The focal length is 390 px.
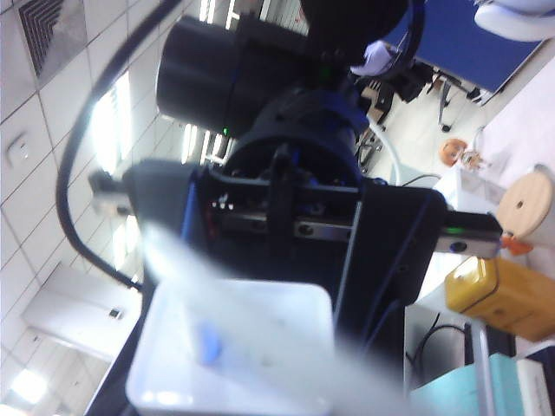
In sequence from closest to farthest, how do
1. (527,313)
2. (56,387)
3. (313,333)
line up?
(313,333) → (527,313) → (56,387)

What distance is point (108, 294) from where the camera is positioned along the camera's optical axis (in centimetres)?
359.0

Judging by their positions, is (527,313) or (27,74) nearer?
(527,313)

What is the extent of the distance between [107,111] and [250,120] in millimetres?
3480

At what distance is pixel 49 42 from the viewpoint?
2.406 metres

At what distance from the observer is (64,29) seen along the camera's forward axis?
2493 millimetres

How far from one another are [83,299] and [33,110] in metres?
1.766

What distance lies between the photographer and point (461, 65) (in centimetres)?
227.7

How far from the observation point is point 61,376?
4372 millimetres

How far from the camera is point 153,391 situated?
0.280 feet

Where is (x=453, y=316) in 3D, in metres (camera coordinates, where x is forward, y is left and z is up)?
(0.652, -0.277, -0.178)

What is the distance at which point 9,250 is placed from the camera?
283.3 cm

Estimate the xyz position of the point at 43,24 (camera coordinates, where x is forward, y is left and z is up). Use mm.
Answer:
(2297, 1408, 1079)

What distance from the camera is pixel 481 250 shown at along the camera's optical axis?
15.6 centimetres

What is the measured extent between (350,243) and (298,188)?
3.8 cm

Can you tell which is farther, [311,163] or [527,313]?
[527,313]

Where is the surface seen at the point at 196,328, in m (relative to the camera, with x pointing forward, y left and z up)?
(0.091, 0.020, -0.028)

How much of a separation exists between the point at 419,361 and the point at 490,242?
588 mm

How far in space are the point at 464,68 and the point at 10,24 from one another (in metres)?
2.506

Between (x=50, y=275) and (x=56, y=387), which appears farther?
(x=56, y=387)

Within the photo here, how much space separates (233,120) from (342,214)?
0.313ft

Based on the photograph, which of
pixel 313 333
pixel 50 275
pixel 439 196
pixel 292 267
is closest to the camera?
pixel 313 333

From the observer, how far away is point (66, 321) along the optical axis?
3412 millimetres
